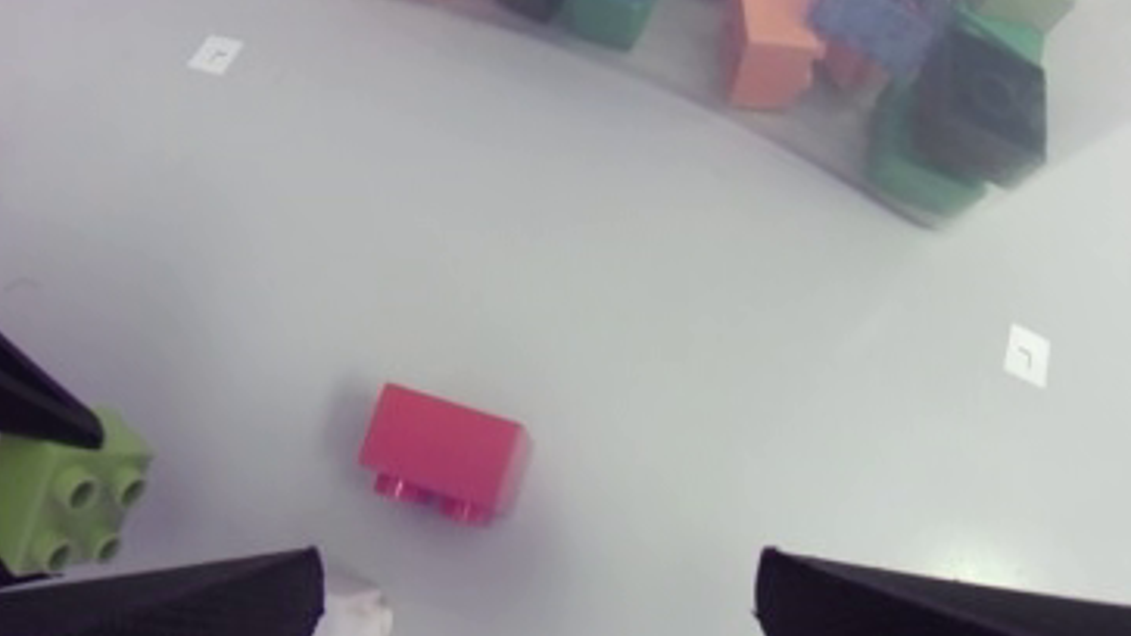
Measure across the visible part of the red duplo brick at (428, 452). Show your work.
True size ≈ 3.4 cm
Edges: (367, 433), (518, 481)
Size in the image = √((518 − 367)² + (481 − 433)²) = 158 px
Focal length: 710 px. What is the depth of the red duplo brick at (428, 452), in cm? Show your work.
Depth = focal length × true size ÷ size in the image = 710 × 3.4 ÷ 158 = 15.3 cm
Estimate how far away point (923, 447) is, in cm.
17.1
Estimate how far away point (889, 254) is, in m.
0.183
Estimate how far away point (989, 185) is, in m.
0.148
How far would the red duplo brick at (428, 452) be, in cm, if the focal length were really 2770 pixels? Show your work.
Depth = focal length × true size ÷ size in the image = 2770 × 3.4 ÷ 158 = 59.6 cm
